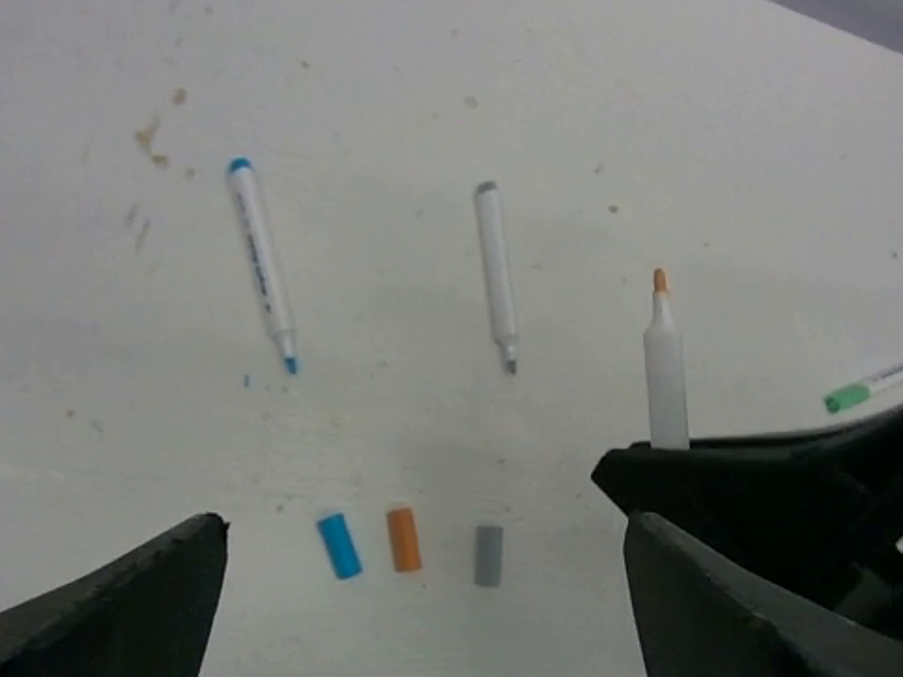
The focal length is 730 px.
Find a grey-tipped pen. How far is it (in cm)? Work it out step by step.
Position in the image: (500, 300)
Opposite edges: (485, 182), (509, 373)
Size in the image = sqrt((509 - 485)^2 + (373 - 182)^2) = 193 px
Actual size ≈ 11.1 cm
Distance = focal length * actual size / size in the image = 730 * 11.1 / 193 = 42.0 cm
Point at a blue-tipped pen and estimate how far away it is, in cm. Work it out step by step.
Position in the image: (262, 264)
Opposite edges: (236, 157), (292, 373)
Size in the image = sqrt((292 - 236)^2 + (373 - 157)^2) = 223 px
Actual size ≈ 11.3 cm
Distance = focal length * actual size / size in the image = 730 * 11.3 / 223 = 37.0 cm
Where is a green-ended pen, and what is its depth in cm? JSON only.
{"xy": [885, 378], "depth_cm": 51.6}
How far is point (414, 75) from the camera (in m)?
0.42
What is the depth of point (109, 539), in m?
0.32
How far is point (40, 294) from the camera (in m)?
0.33
